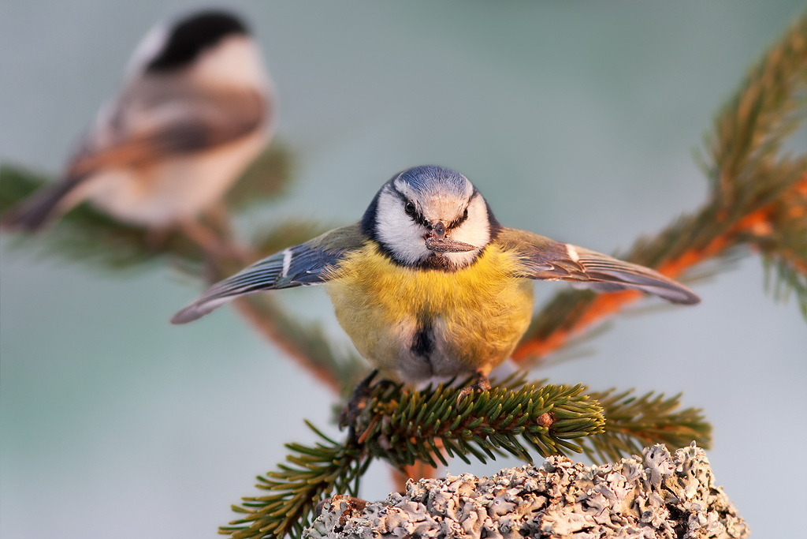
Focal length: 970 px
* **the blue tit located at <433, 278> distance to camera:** 0.251 metres
